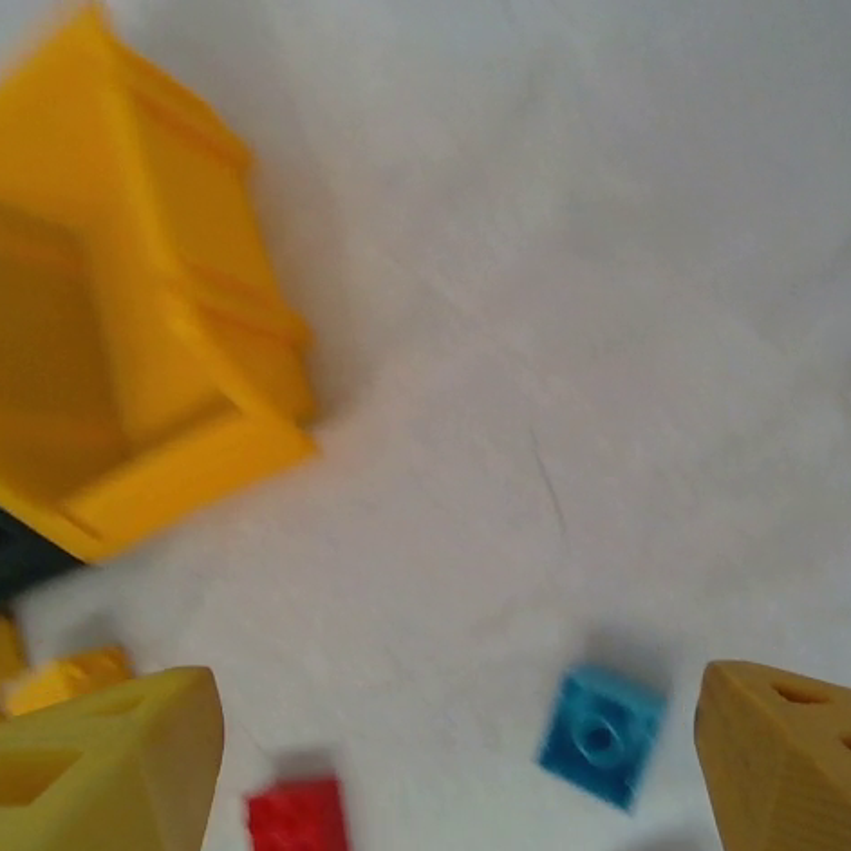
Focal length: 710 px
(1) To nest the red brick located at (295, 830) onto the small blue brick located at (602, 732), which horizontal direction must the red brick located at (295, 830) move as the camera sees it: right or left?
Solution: right
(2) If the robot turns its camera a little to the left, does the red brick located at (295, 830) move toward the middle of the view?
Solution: yes
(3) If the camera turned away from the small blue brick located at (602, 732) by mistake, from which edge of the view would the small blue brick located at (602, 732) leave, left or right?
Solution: right
